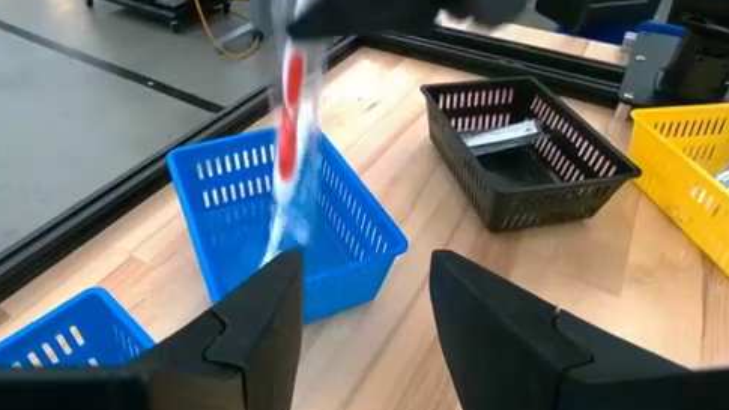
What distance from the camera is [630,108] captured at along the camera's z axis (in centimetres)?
50.7

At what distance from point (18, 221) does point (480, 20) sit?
1.871m

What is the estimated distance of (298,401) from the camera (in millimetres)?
266

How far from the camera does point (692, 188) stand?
36.2 cm

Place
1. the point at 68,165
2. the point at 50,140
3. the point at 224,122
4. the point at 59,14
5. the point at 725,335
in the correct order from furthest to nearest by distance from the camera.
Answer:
the point at 59,14 → the point at 50,140 → the point at 68,165 → the point at 224,122 → the point at 725,335

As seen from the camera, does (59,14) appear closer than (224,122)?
No

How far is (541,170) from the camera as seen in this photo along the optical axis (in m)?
0.438

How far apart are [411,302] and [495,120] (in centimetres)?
23.1

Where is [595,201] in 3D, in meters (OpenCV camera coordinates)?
(0.169, -0.003, 0.372)

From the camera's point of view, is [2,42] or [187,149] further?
[2,42]

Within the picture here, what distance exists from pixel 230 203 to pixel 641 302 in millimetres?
294

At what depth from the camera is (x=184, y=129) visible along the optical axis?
2.065 m

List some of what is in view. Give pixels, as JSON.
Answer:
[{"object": "toothbrush", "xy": [290, 111]}]

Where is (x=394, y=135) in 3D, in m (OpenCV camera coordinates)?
(0.028, -0.067, 0.472)

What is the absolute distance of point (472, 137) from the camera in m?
0.447

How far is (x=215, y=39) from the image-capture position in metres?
2.762

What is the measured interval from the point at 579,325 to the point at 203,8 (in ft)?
10.681

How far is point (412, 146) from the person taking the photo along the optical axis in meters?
0.460
